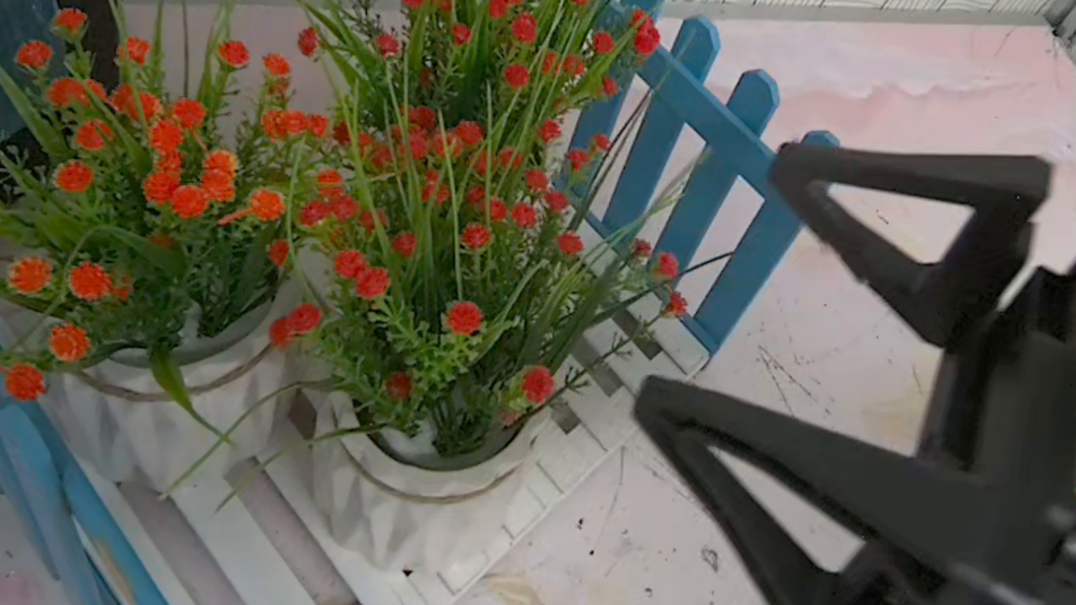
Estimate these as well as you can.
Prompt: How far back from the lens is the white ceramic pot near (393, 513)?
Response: The scene depth at the white ceramic pot near (393, 513) is 335 mm.

